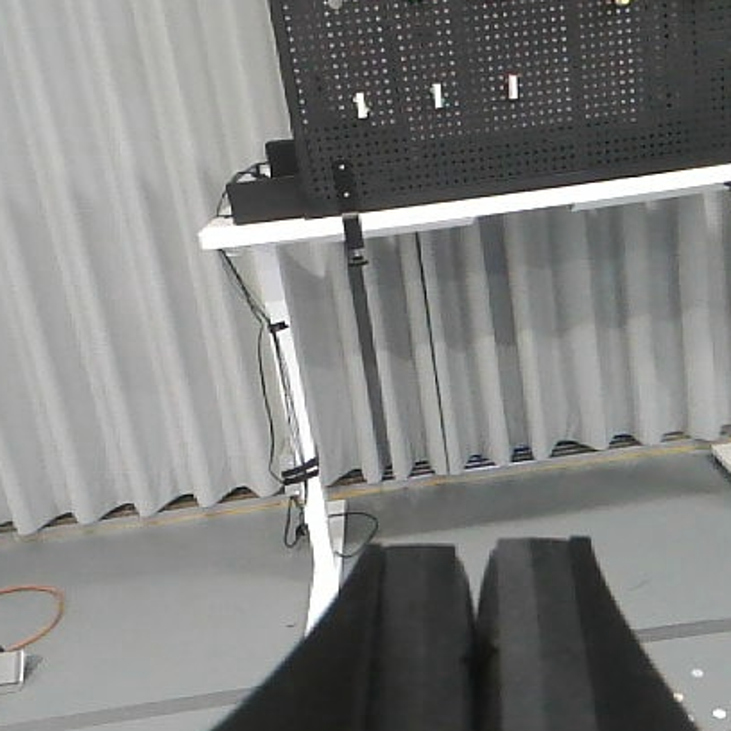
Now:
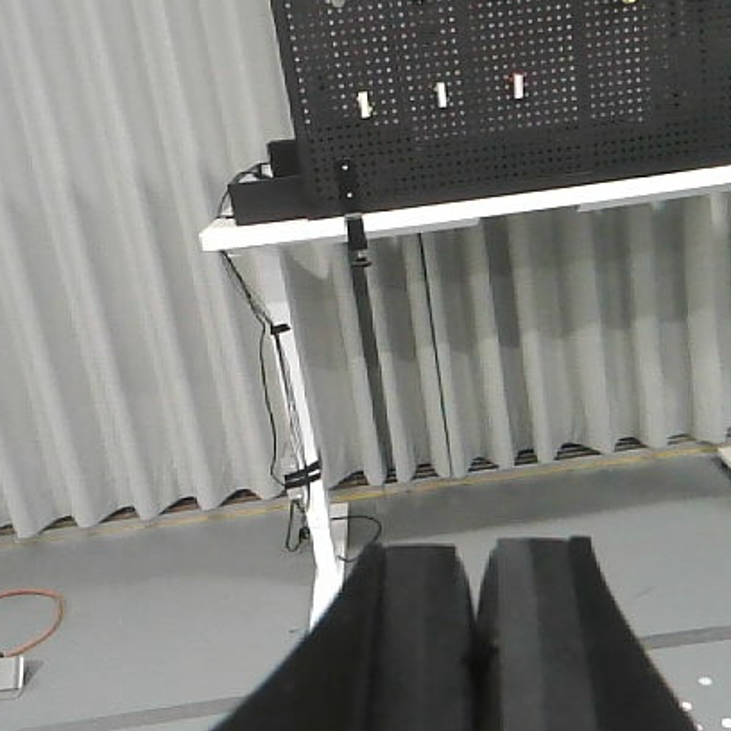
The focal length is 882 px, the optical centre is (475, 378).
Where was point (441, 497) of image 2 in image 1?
[438, 494]
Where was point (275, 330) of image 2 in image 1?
[272, 328]
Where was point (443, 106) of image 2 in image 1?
[439, 107]
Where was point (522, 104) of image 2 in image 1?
[516, 105]
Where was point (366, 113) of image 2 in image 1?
[363, 114]
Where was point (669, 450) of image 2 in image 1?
[663, 447]
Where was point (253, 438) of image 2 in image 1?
[251, 435]
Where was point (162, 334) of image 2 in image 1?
[160, 332]
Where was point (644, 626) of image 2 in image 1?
[638, 620]
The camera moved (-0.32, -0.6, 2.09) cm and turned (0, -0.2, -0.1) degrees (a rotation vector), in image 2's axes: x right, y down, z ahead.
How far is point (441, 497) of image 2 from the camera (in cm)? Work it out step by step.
In image 1: (438, 494)
Lens distortion: small
With the camera's turn undone = (438, 494) rotated by (0, 0.2, 0.1) degrees = (441, 494)
Disparity in y = 494 - 497 = -3 px, too small to triangulate
Estimated depth: about 233.2 cm
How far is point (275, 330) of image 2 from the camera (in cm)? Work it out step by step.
In image 1: (272, 328)
Lens distortion: small
With the camera's turn undone = (272, 328) rotated by (0, 0.2, 0.1) degrees = (275, 328)
Disparity in y = 328 - 330 = -2 px, too small to triangulate
Estimated depth: about 176.4 cm
